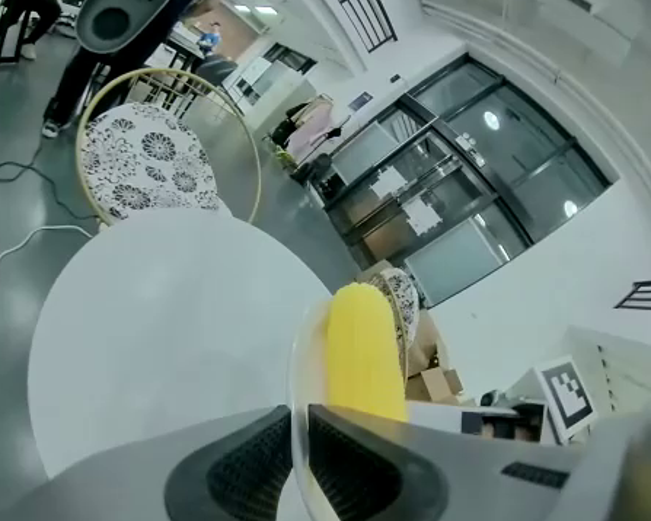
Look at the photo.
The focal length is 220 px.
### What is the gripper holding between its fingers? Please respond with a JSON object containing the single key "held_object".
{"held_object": "thin, pale, plate-like object"}

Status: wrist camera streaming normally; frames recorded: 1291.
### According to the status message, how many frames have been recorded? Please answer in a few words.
1291 frames

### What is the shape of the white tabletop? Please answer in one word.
Round

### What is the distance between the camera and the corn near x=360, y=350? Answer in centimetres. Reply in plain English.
It's 13.2cm away.

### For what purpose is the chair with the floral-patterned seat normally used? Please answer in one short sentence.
It is normally used for sitting.

